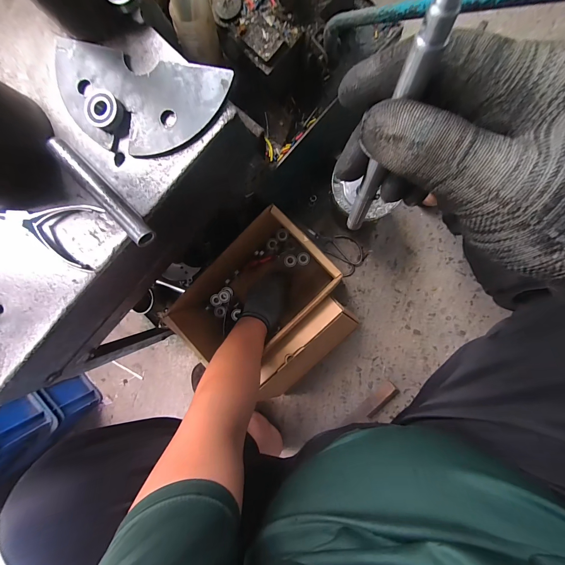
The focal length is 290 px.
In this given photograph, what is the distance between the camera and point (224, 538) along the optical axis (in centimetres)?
23.2

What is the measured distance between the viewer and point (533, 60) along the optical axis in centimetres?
9.8

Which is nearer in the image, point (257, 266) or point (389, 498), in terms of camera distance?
point (389, 498)

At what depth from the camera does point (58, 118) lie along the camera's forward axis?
0.310 m

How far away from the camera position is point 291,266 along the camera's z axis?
2.262 ft

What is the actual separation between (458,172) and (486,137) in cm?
1.4

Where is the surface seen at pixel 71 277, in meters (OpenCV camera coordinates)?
(-0.232, -0.005, 0.316)

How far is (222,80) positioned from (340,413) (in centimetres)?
72.6

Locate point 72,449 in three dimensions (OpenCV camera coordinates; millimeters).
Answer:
(-231, 184, 316)

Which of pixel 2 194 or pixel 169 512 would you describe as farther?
pixel 2 194

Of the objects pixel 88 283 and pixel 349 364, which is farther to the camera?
pixel 349 364

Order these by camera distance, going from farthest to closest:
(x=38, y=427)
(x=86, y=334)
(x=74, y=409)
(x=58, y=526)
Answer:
1. (x=74, y=409)
2. (x=38, y=427)
3. (x=86, y=334)
4. (x=58, y=526)

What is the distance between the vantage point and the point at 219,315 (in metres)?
0.718

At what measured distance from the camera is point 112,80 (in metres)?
0.293

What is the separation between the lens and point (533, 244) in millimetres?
110

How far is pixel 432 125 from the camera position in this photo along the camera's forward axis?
109mm

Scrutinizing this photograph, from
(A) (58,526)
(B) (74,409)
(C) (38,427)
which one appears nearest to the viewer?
(A) (58,526)

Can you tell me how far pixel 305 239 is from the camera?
20.28 inches

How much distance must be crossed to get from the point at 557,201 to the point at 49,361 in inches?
19.64

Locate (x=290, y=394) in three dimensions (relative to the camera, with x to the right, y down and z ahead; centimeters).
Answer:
(1.9, 28.9, 74.1)

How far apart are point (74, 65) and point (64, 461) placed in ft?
1.376

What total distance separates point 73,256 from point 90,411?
69.5 cm

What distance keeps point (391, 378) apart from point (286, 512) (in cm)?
50.9
